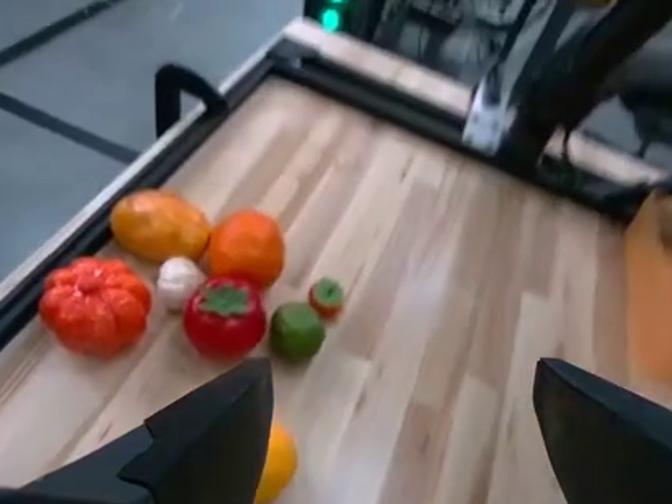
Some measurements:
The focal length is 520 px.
(1) If this photo were rotated 180 degrees, which side of the orange pumpkin at (95, 303) would the tomato at (226, 314) be on: right or left?
Solution: left
(2) To centre the orange pumpkin at (95, 303) in the shot, which way should the camera pan, left or right?
Solution: left
